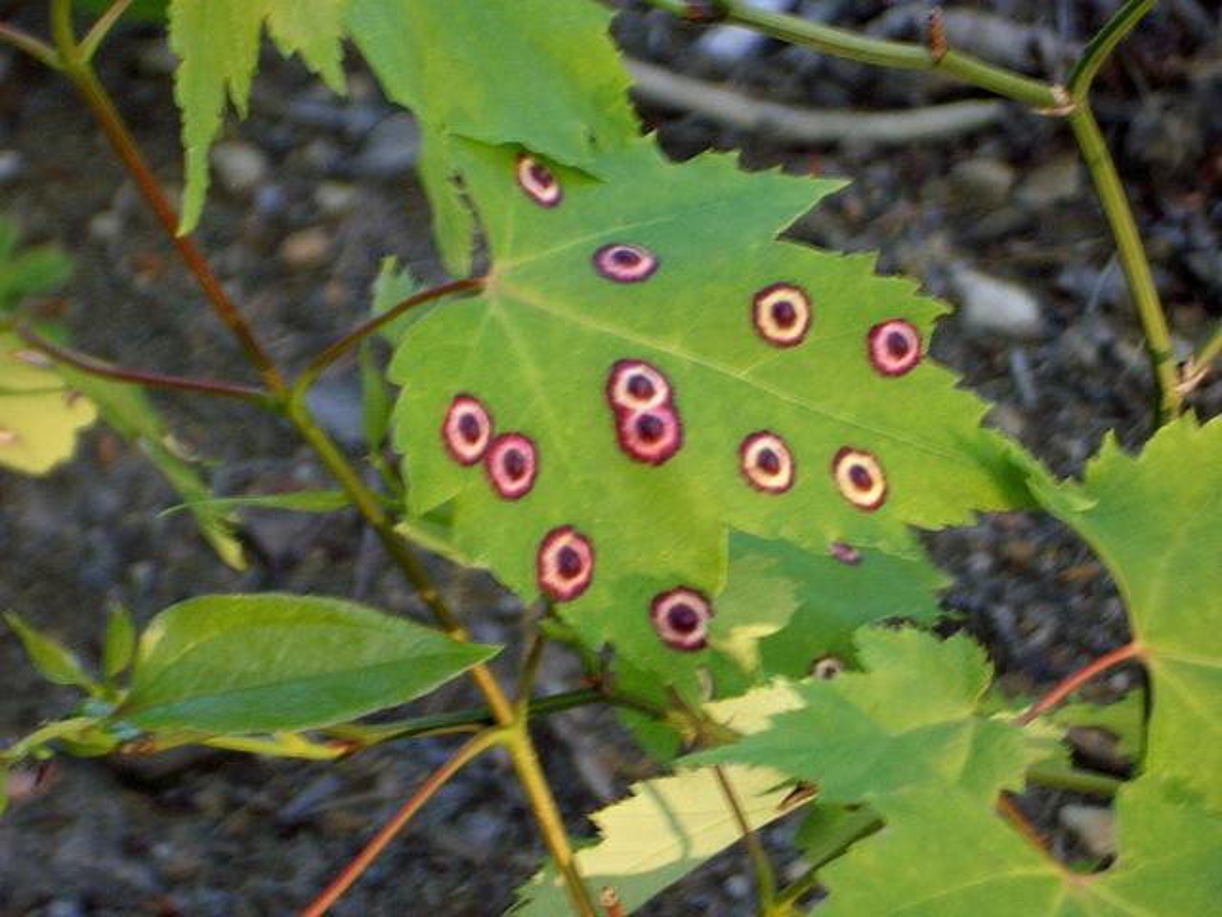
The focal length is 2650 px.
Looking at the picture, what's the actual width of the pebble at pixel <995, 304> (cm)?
Around 1.2 centimetres
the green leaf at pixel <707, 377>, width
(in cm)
Around 7.2 centimetres
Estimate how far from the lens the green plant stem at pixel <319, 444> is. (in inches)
Around 12.9 inches
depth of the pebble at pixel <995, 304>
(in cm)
Around 53.7 centimetres
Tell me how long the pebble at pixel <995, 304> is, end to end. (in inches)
Around 0.8 inches
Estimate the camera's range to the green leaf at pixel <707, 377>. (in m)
Around 0.313 metres
